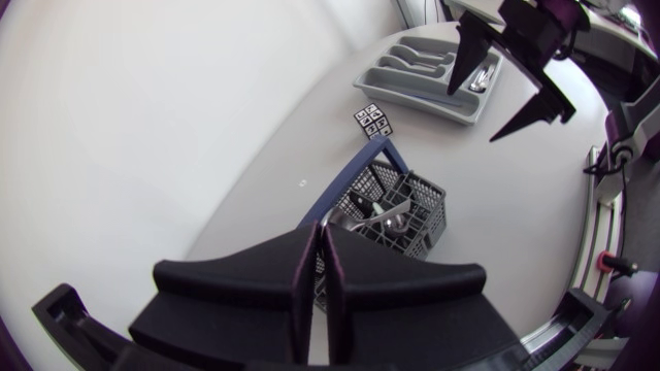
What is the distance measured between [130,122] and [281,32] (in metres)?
0.569

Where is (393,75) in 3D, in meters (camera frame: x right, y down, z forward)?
(0.200, -0.255, 0.585)

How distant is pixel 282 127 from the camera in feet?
2.625

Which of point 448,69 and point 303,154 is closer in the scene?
point 448,69

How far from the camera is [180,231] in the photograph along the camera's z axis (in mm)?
669

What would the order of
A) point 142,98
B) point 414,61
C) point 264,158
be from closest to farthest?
point 142,98, point 414,61, point 264,158

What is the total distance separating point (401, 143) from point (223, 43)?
58.9cm

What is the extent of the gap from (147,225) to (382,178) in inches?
27.75

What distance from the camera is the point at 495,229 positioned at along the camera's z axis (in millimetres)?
297

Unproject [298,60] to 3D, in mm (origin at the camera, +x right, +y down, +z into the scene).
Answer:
(-80, -397, 793)

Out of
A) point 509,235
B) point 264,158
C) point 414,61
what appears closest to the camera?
point 509,235

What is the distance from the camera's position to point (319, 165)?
1.957ft

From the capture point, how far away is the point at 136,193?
54.2 cm

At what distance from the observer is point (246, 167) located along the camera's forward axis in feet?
2.564

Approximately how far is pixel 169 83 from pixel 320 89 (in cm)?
51.6

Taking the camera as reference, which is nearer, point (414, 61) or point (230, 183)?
point (414, 61)

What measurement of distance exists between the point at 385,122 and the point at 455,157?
17.6cm

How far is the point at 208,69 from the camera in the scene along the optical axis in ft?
1.970

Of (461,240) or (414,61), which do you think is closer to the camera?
(461,240)

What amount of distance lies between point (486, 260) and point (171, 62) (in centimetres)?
85.1

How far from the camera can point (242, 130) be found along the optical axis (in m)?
0.736

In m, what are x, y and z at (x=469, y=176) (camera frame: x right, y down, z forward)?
(0.278, 0.016, 0.373)

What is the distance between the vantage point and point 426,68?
1.836ft
